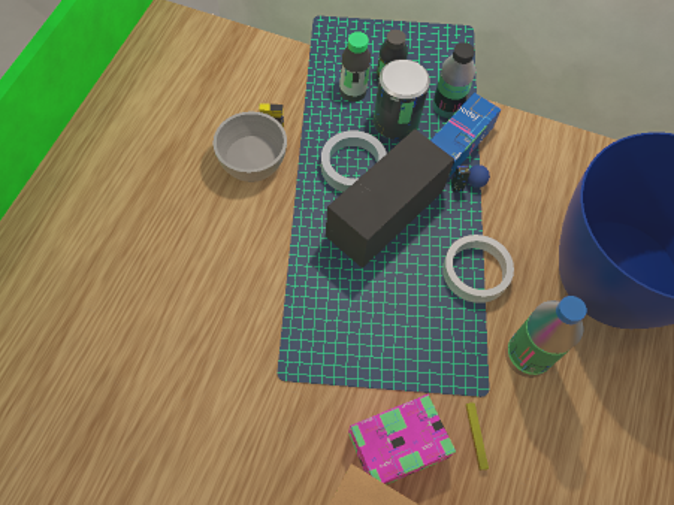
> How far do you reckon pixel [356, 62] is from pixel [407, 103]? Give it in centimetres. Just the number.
10.8
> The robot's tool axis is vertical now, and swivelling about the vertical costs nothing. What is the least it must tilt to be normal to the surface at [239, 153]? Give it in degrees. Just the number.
0
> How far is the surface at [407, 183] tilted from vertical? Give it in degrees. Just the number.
90
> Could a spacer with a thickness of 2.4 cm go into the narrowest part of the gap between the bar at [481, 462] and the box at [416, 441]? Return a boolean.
True
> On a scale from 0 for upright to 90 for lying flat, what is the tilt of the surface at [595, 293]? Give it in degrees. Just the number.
10
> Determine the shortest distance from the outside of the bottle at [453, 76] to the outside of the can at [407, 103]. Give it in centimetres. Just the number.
3.1
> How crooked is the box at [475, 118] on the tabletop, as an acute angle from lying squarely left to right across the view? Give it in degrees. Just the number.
51
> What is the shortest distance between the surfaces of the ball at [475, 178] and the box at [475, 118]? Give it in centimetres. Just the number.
1.8
